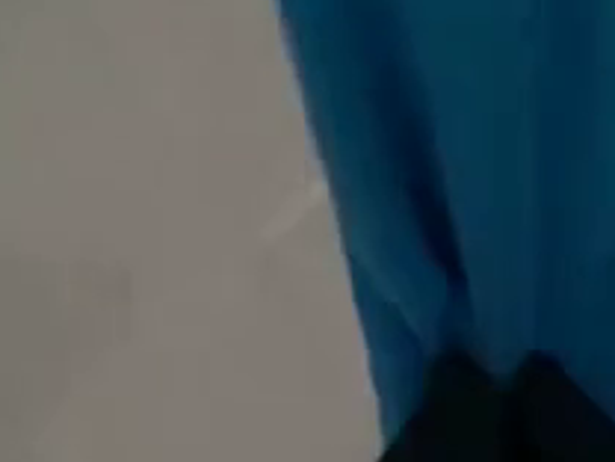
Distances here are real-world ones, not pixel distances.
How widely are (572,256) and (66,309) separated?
92 millimetres

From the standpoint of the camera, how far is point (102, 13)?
0.16 m

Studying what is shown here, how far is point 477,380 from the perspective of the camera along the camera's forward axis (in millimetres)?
93

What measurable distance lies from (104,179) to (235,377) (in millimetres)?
41

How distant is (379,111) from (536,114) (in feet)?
0.07

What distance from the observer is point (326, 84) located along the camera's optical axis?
0.14 metres

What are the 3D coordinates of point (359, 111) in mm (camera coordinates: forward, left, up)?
(142, -8, 18)

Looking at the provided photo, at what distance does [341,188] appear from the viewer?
0.481 feet

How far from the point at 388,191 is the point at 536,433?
2.57 inches

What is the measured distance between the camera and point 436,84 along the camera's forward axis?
5.40 inches

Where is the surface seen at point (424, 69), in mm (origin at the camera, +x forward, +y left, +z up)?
(138, -17, 23)

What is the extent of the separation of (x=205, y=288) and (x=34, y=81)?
0.05m

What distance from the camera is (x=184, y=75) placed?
0.524ft

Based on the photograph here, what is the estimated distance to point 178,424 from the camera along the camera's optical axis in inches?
6.86

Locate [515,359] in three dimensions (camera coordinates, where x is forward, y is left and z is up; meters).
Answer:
(0.106, -0.024, -0.014)

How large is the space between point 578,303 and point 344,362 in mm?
40

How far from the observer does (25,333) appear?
0.18m

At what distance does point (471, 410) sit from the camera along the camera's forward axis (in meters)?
0.09
